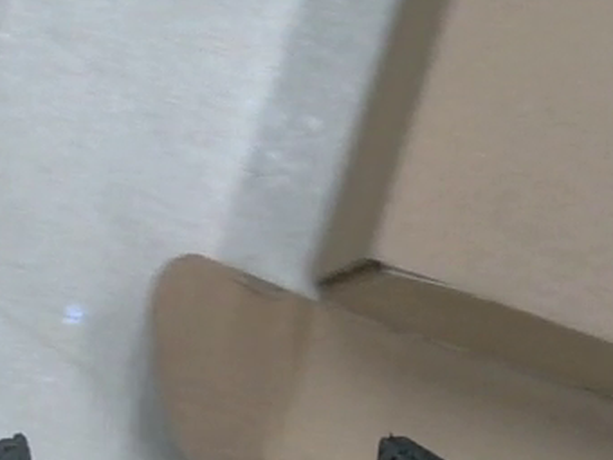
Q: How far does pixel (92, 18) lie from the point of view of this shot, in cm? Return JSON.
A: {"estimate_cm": 21.4}
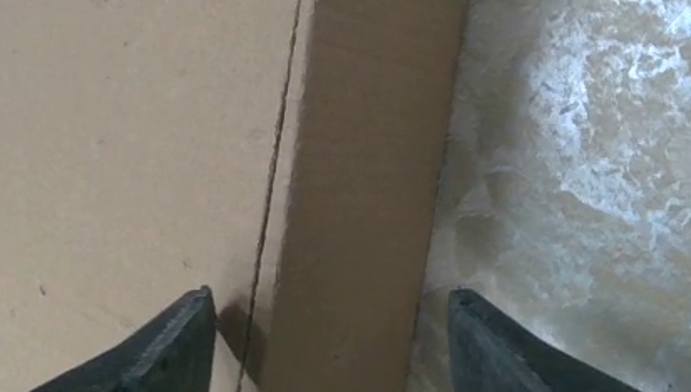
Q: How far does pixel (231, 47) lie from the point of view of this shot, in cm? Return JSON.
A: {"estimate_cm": 15.7}
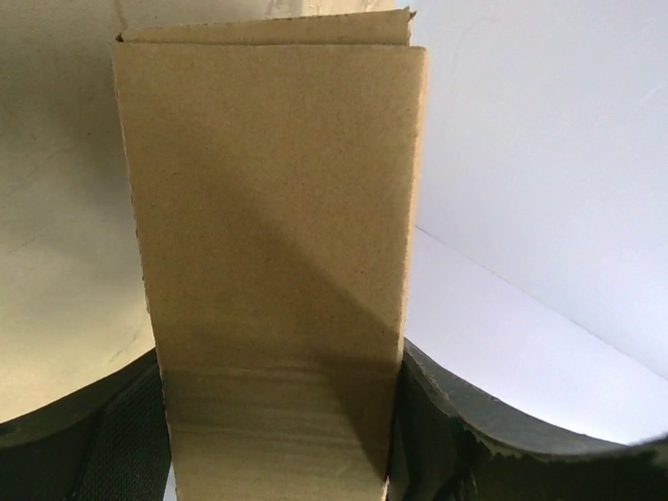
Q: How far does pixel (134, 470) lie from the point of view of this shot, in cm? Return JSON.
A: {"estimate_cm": 8.8}
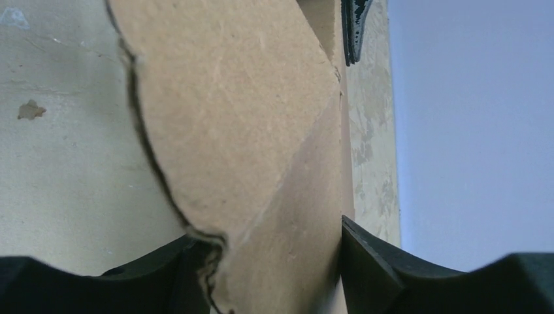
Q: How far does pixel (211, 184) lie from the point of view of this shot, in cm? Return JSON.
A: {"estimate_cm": 6.4}
